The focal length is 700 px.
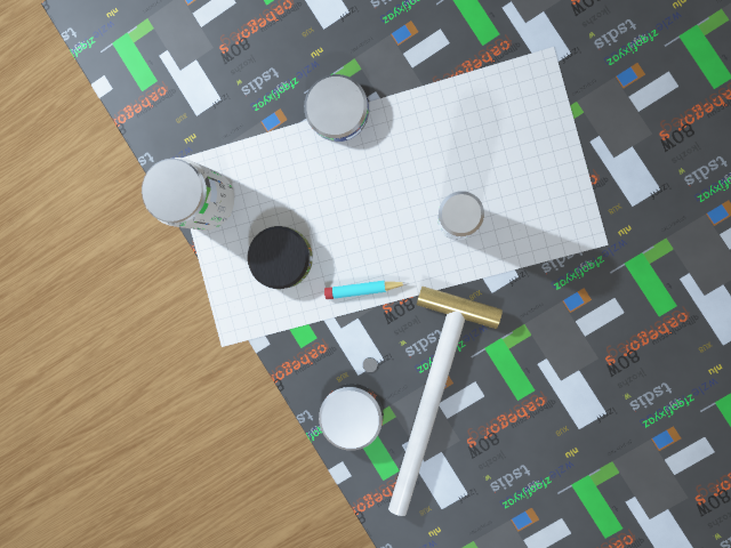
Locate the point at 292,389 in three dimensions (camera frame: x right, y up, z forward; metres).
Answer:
(-0.101, -0.161, 0.974)

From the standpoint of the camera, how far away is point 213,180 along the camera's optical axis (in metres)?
0.885

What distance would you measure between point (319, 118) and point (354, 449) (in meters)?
0.443

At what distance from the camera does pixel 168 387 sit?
6.292 feet

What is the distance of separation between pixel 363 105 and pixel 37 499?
1633mm

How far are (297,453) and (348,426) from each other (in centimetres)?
100.8

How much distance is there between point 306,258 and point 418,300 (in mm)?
159

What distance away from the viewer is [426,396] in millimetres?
931

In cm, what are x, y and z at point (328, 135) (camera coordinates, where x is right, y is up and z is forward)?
(-4.9, 18.4, 92.9)

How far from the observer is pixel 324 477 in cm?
187.9

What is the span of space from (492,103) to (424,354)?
35.0cm

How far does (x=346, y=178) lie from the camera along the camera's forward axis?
961mm

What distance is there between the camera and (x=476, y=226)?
32.00 inches

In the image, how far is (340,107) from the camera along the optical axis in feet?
3.035

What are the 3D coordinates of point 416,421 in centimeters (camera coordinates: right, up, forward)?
(6.8, -19.7, 93.7)

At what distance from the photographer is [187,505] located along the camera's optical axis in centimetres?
191.7

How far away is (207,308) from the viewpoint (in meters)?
1.904

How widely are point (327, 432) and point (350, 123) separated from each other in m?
0.410
